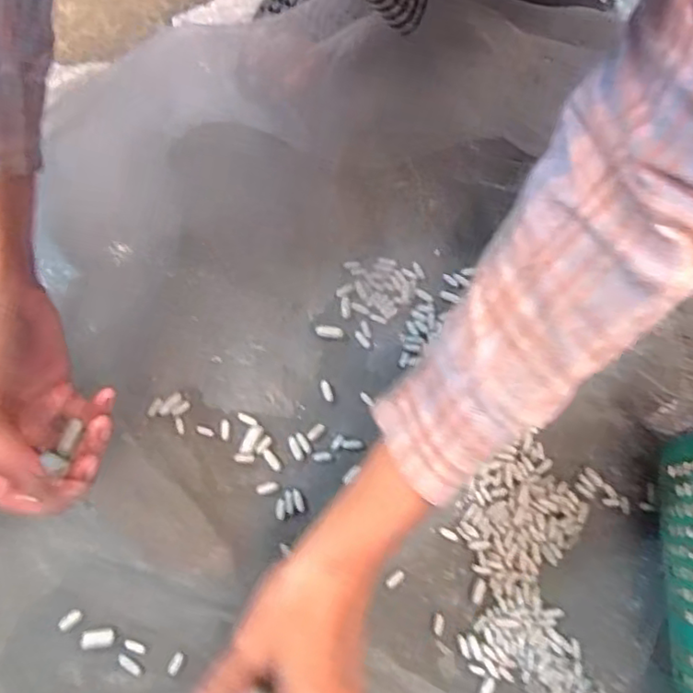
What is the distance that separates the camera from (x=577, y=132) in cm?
24.9

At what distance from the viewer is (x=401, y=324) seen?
0.438 metres

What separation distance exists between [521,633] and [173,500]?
230mm

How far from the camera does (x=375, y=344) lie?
1.421 ft

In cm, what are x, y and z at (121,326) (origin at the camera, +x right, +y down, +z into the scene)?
(-14.6, -1.3, 40.0)

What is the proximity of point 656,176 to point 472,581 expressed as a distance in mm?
275

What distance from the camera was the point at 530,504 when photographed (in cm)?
40.6

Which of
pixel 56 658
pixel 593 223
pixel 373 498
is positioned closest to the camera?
pixel 593 223

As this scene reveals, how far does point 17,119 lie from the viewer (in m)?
0.298

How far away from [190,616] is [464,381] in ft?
0.779

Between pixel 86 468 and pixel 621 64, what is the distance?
0.303 metres

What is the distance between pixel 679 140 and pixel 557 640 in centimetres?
30.5

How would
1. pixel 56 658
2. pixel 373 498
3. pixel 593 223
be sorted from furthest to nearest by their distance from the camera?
1. pixel 56 658
2. pixel 373 498
3. pixel 593 223

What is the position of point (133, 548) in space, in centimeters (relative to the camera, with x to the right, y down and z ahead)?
(-13.3, 12.6, 39.0)

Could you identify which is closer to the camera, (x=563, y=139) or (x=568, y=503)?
(x=563, y=139)

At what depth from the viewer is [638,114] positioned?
221 millimetres

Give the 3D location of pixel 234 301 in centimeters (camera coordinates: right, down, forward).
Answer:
(-7.6, -3.1, 42.1)

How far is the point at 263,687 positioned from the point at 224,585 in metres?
0.079

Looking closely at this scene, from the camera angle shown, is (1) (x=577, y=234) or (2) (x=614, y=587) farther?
(2) (x=614, y=587)

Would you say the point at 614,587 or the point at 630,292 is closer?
the point at 630,292

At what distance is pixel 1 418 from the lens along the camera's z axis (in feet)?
0.946

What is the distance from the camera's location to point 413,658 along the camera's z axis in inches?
15.18

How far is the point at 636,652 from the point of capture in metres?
0.387
